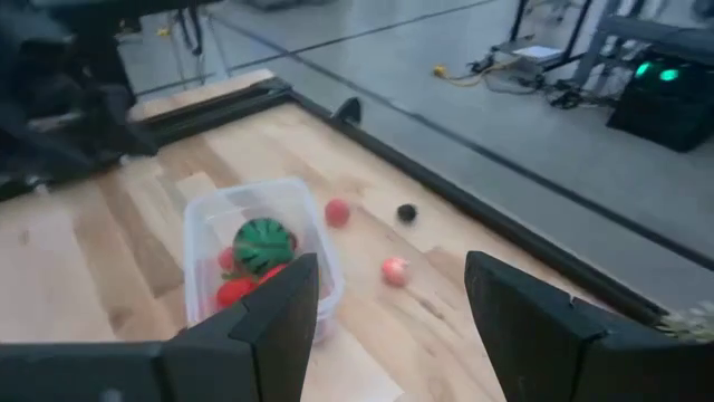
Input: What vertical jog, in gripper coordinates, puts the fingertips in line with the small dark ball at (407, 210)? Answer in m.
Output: 0.119 metres down
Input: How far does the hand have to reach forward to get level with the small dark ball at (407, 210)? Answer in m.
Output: 0.340 metres
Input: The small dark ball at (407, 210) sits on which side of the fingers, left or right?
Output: Right
